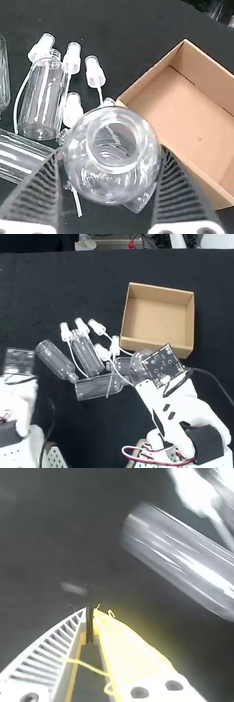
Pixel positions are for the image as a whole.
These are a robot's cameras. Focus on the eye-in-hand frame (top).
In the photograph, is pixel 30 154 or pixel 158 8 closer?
pixel 30 154

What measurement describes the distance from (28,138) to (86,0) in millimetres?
231

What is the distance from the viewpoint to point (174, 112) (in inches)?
12.98

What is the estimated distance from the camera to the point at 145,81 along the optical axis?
304mm

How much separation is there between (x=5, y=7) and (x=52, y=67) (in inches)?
4.91

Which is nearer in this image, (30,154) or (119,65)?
(30,154)

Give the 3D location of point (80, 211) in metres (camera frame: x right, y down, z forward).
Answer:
(-0.037, 0.095, 0.253)

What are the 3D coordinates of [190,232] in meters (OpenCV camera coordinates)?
(0.023, 0.035, 0.077)

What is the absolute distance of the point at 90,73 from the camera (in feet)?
1.01

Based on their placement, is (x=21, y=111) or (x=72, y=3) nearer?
(x=21, y=111)

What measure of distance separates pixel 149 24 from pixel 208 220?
1.140 ft

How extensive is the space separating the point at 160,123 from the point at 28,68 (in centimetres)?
17.7

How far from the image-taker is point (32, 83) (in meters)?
0.27

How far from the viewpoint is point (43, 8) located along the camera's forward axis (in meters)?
0.34

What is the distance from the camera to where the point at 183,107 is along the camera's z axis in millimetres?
336

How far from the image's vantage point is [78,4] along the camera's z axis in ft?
1.20

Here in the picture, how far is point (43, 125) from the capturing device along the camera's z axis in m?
0.25
